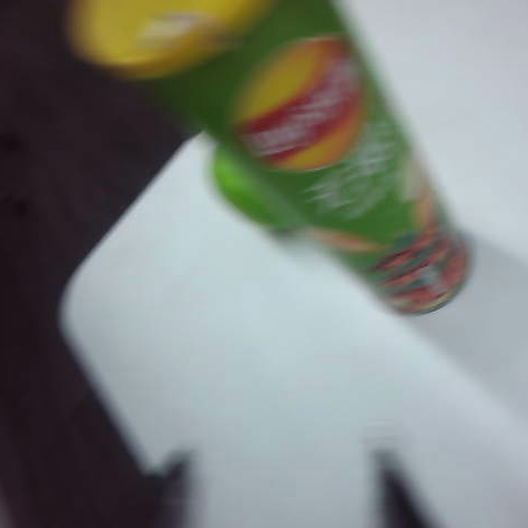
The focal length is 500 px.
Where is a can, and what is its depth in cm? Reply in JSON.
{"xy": [271, 74], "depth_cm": 13.3}
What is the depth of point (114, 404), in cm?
36.2
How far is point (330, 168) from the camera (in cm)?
16.8
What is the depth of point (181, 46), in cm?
12.2
